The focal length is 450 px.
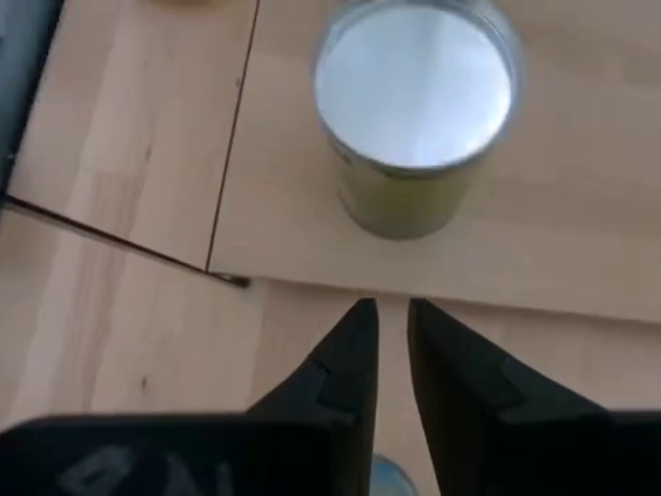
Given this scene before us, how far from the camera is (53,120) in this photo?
0.321 meters

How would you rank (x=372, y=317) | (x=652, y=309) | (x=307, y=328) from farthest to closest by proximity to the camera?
(x=307, y=328)
(x=652, y=309)
(x=372, y=317)

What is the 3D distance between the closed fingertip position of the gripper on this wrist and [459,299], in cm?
12.2

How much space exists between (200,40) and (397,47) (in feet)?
0.744

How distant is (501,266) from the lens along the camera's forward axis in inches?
8.66

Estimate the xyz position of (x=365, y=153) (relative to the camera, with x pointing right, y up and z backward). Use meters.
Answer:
(0.011, 0.028, -0.133)

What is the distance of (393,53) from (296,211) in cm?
11.2

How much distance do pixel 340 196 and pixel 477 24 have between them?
0.102 m

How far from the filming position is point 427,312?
9.5cm

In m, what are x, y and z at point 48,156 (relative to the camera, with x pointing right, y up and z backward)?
(-0.193, 0.063, -0.315)

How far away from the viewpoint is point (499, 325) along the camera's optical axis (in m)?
0.255

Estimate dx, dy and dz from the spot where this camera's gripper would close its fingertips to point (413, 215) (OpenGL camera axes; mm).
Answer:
(18, 32, -75)

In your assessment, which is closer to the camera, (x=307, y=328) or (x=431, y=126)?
(x=431, y=126)

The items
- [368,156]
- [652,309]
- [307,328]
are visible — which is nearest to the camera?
[368,156]

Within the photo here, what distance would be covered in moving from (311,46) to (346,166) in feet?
0.448

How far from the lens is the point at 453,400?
0.073m

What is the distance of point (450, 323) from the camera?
0.290ft

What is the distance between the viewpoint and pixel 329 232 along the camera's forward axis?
0.233 meters

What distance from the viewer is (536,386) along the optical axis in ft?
0.204

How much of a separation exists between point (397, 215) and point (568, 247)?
0.099 metres

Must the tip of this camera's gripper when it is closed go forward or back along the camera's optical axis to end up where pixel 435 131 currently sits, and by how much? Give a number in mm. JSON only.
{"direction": "forward", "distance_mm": 25}

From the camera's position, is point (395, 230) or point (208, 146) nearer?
point (395, 230)

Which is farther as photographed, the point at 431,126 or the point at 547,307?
the point at 547,307

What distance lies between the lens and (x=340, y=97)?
13.8 centimetres

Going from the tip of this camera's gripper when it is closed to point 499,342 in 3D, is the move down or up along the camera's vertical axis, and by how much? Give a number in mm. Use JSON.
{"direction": "down", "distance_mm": 36}

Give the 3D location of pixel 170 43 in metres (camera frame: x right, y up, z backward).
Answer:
(-0.113, 0.145, -0.322)

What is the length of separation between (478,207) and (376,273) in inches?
2.49
